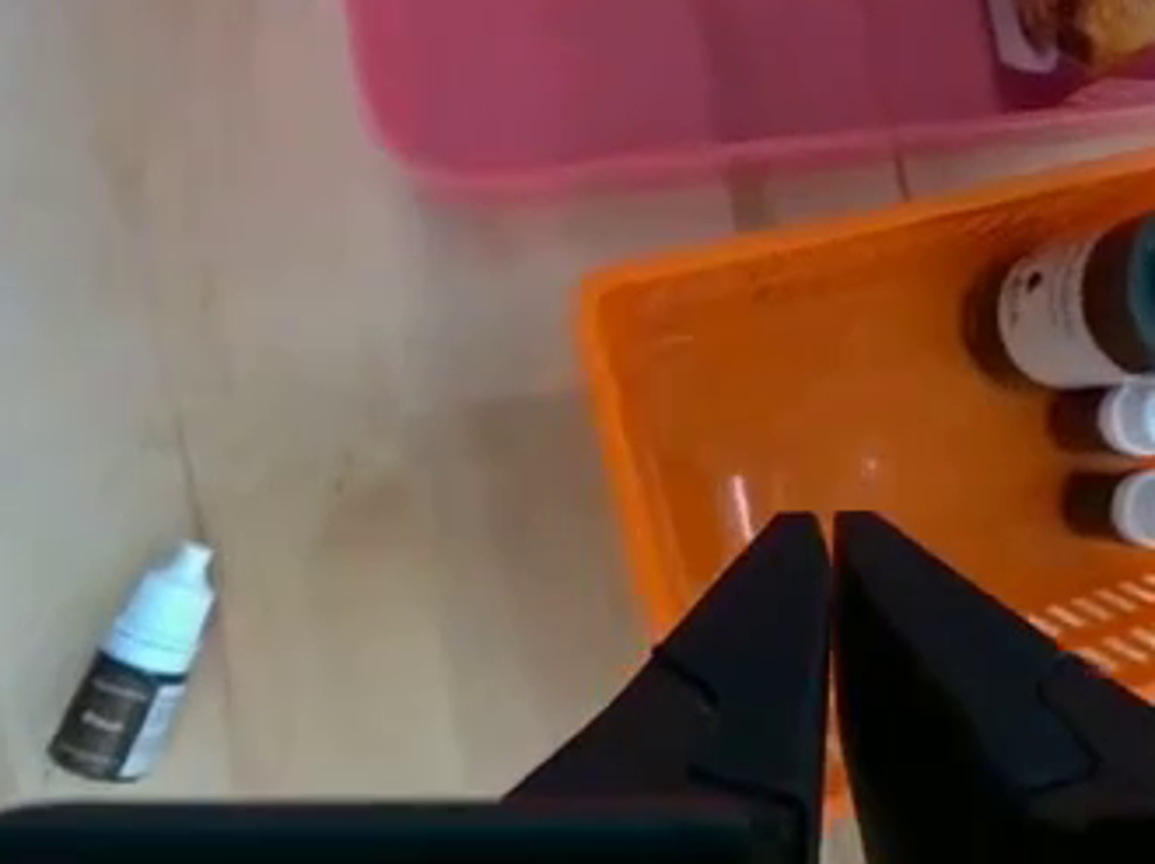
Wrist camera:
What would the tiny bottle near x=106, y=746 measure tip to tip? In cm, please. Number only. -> 4.8
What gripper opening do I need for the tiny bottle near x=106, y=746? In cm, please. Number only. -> 1.6
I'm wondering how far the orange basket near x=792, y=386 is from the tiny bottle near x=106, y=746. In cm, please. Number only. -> 16.4
